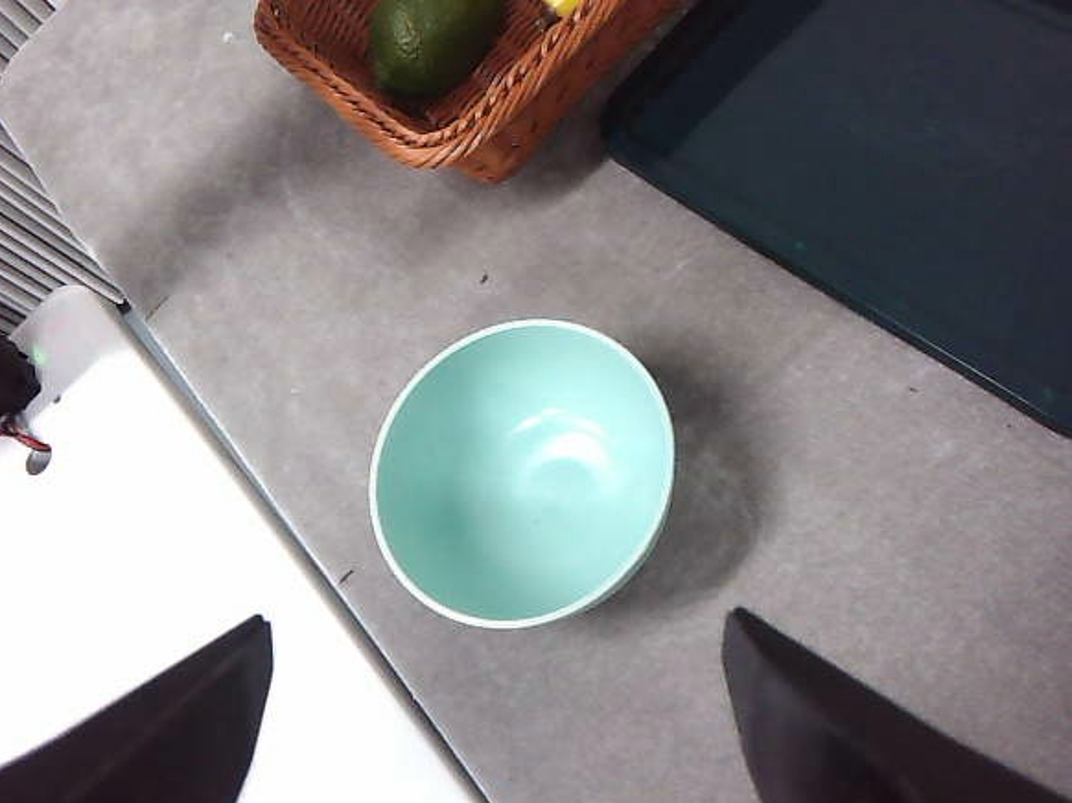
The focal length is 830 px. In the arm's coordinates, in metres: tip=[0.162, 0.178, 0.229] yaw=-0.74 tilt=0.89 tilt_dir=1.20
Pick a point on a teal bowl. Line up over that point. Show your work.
Teal bowl: at (524, 472)
Going straight down, the gripper lands at: (730, 753)
Gap right in the image ≈ -0.074 m
Gap up in the image ≈ 0.115 m
Image right, in the arm's axes = (cos(yaw), sin(yaw)) = (cos(-0.74), sin(-0.74)) = (0.738, -0.674)
Image up, in the arm's axes = (-sin(yaw), cos(yaw)) = (0.674, 0.738)
Move = gap right × image right + gap up × image up = -0.074 × (0.738, -0.674) + 0.115 × (0.674, 0.738) = (0.023, 0.135) m
Target = tip + move = (0.162, 0.178) + (0.023, 0.135) = (0.185, 0.313) m
Length of the move = √(0.023² + 0.135²) = 0.137 m
Lined up before moving (within 0.02 m)? 0.137 ≥ 0.02, so no
